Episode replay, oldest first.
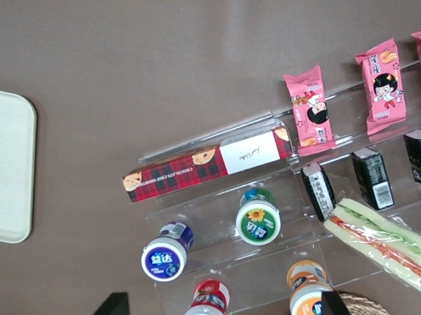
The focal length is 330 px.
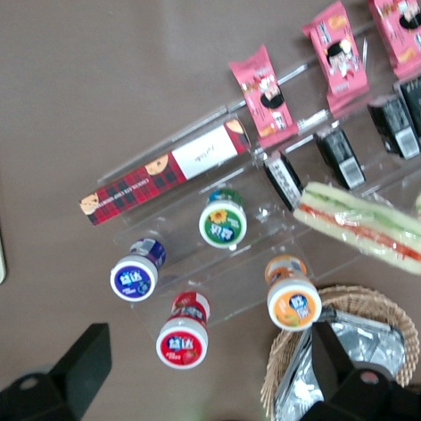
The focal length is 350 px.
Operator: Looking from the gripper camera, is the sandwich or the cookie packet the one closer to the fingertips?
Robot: the sandwich
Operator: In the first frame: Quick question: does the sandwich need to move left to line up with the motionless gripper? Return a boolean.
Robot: true
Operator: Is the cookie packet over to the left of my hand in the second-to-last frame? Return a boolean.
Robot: false
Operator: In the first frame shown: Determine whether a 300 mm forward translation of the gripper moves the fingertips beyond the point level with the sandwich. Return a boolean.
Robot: true
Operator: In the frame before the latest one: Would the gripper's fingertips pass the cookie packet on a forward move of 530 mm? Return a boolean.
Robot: true
